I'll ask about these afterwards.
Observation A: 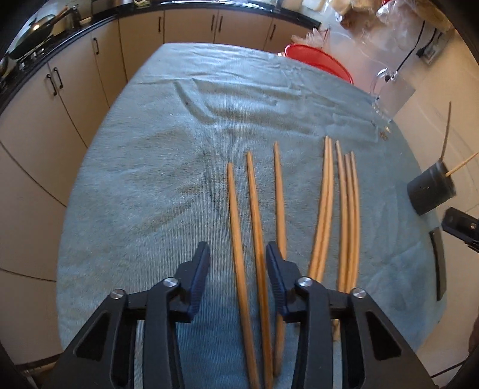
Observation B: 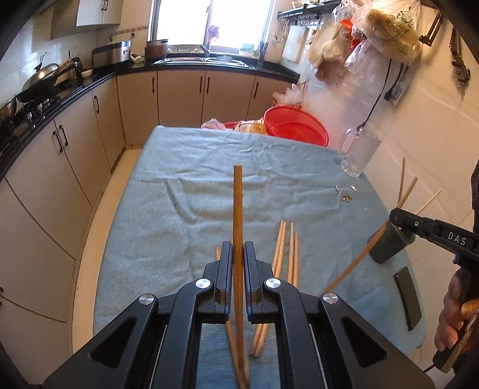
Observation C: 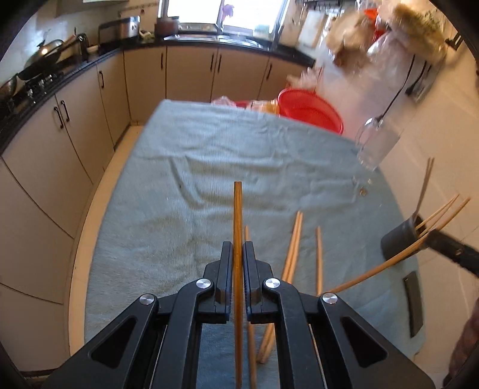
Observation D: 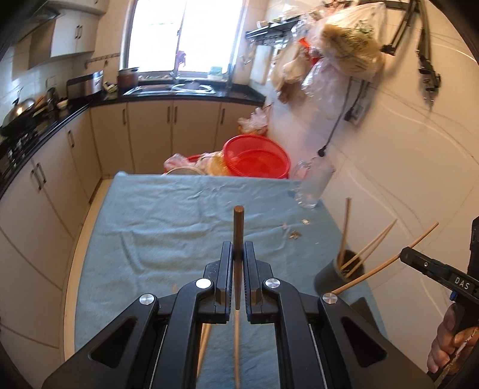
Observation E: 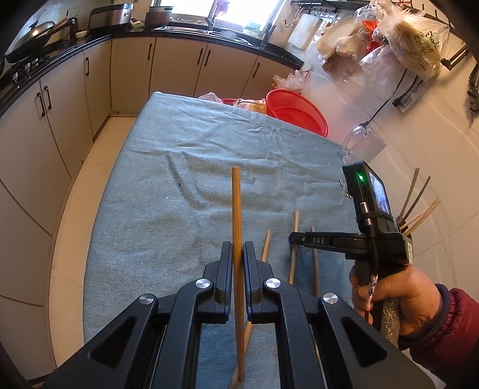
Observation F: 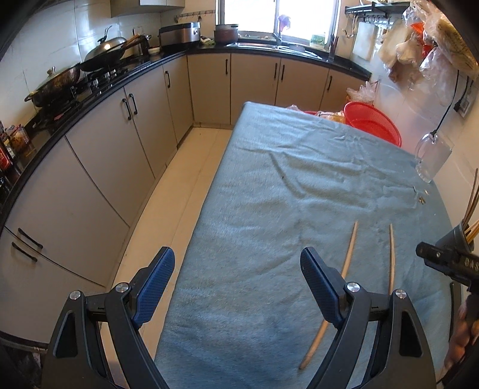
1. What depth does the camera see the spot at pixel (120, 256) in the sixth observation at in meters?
Roughly 0.870 m
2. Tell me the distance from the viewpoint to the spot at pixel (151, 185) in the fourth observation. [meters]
Roughly 0.505 m
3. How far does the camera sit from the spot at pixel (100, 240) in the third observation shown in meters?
Roughly 0.200 m
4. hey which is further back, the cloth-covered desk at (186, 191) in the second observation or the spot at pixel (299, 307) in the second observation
The cloth-covered desk at (186, 191) in the second observation
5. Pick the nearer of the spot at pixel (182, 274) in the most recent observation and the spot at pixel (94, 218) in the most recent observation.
The spot at pixel (182, 274) in the most recent observation
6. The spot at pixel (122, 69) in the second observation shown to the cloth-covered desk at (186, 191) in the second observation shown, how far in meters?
Roughly 1.397 m
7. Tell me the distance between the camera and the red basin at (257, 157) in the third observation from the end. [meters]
Roughly 1.010 m
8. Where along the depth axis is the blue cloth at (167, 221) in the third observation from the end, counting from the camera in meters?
Roughly 0.425 m
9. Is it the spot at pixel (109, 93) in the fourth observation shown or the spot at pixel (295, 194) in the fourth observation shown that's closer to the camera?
The spot at pixel (295, 194) in the fourth observation shown
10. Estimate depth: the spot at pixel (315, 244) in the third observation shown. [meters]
Roughly 0.273 m
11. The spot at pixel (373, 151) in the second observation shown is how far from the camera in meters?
Roughly 0.438 m
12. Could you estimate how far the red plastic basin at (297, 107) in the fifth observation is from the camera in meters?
Roughly 0.870 m
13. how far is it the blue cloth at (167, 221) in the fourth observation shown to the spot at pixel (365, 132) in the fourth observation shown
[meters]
Roughly 0.695 m
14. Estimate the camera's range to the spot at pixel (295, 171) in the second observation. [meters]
Roughly 0.454 m
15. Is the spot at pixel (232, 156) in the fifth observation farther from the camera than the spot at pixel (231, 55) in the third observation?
Nope
